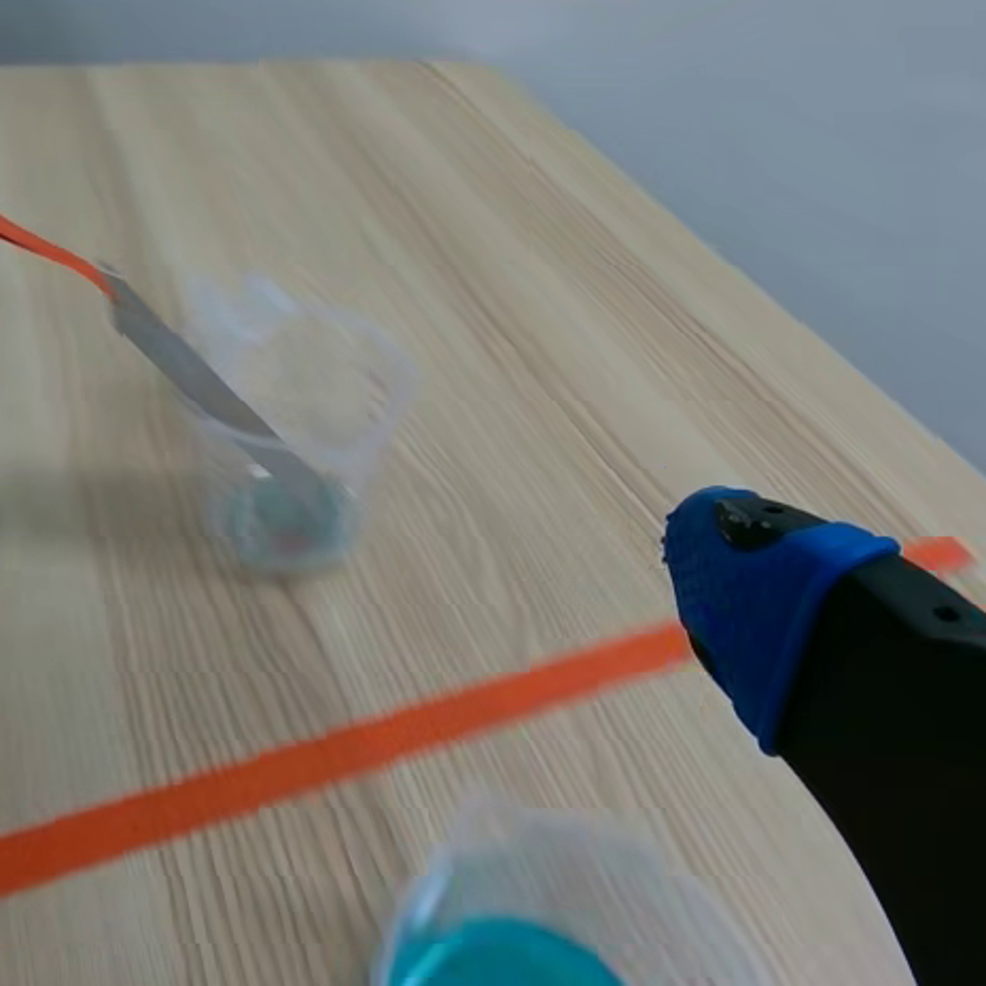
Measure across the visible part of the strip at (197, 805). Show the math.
Real size ≈ 1.9 cm
Edges: (188, 776), (205, 826)
Size in the image = √((205 - 188)² + (826 - 776)²) = 53 px
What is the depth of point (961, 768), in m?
0.068
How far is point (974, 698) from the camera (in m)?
0.066
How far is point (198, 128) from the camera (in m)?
0.652
